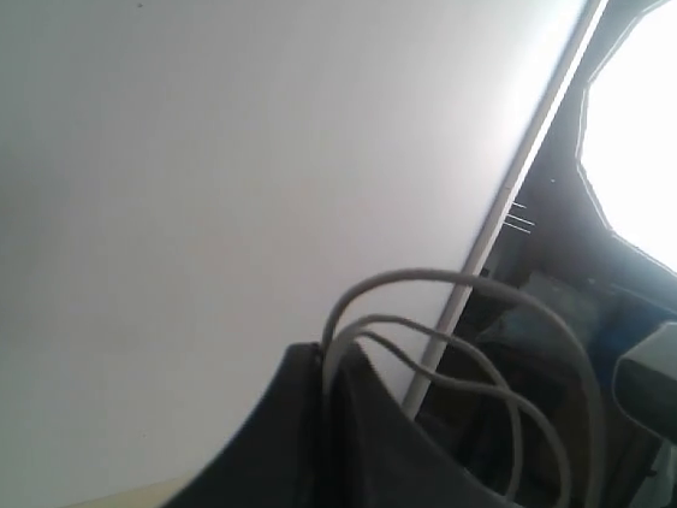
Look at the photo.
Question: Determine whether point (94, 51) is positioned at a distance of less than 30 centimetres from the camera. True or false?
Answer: False

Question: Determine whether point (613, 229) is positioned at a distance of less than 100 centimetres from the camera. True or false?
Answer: False

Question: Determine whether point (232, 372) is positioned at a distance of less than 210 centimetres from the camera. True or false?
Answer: True

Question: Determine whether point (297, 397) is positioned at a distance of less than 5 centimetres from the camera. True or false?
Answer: False

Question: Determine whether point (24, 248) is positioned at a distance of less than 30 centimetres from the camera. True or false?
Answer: False

